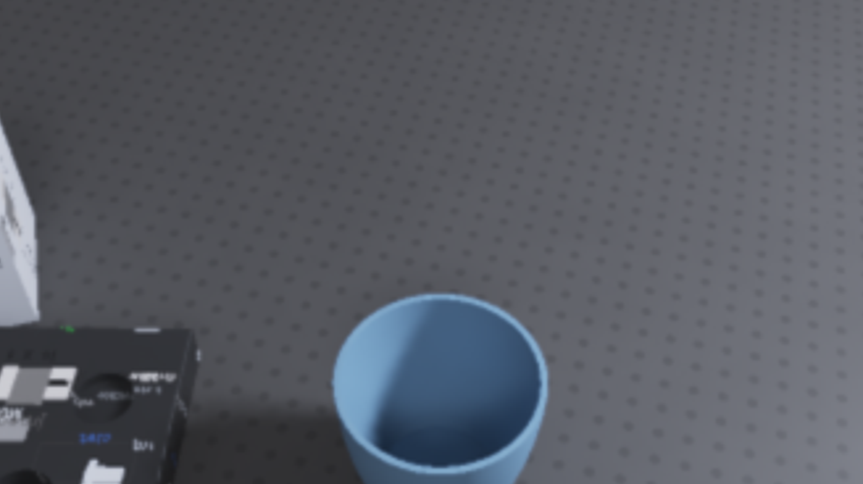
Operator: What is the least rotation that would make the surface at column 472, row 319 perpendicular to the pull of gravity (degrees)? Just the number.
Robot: 86
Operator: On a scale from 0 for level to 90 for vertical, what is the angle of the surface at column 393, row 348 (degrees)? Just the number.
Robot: 83
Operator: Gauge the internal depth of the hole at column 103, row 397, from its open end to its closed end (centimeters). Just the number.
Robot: 0.3
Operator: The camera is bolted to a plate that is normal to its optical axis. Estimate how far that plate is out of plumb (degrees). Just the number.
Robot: 48
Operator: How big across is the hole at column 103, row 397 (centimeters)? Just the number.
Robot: 1.6
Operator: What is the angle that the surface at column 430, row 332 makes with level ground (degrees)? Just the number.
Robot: 84
